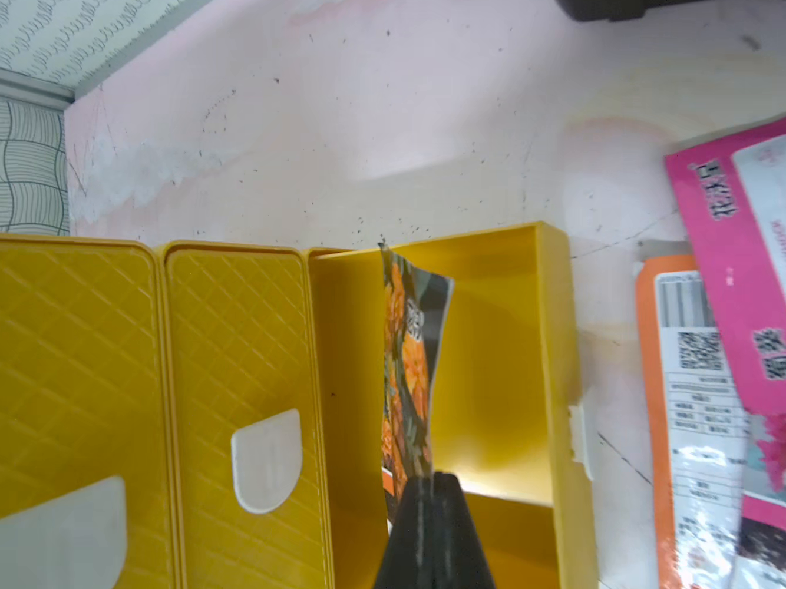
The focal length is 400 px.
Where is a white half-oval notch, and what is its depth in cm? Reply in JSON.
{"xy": [269, 442], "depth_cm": 17.9}
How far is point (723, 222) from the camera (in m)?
0.175
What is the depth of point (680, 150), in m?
0.196
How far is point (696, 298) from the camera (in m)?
0.189
